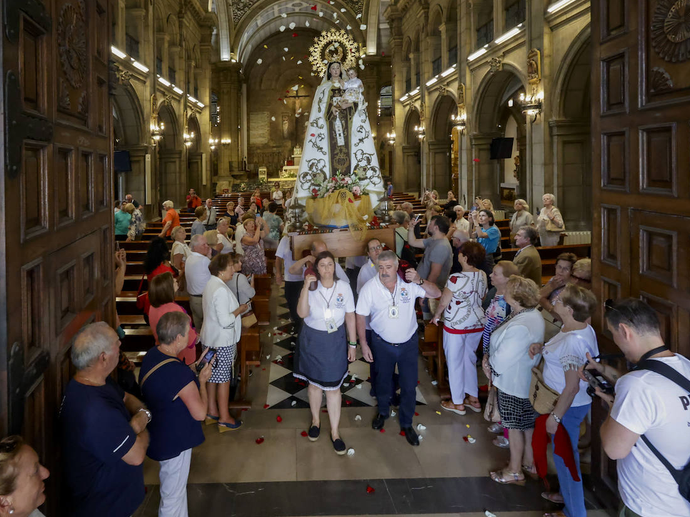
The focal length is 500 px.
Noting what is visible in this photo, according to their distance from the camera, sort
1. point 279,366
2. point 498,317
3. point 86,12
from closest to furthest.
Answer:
1. point 86,12
2. point 498,317
3. point 279,366

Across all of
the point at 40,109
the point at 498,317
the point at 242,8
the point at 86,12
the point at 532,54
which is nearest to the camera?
the point at 40,109

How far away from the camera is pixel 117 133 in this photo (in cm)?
1744

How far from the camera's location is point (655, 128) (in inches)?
105

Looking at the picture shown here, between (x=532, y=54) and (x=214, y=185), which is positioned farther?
(x=214, y=185)

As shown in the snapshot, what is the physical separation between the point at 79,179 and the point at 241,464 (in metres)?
2.41

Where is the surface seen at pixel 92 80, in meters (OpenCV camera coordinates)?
(-1.45, -1.02, 2.86)

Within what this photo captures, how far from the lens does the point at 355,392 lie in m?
5.21

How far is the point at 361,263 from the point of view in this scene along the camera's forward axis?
20.9 feet

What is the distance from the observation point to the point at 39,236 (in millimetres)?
2058

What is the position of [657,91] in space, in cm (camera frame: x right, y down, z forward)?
(162, -87, 262)

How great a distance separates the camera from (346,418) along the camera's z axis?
460 cm

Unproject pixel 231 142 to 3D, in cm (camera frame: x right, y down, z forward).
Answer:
(-675, -685, 2960)

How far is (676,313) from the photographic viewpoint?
101 inches

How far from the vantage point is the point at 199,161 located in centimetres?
2282

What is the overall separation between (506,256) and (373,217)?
10.8 ft

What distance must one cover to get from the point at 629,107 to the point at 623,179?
42 cm

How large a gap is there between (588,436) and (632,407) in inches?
103

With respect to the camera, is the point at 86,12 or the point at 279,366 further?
the point at 279,366

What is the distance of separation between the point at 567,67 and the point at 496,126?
4962 millimetres

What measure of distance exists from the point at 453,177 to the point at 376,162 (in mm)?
12395

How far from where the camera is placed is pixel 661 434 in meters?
1.98

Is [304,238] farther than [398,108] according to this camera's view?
No
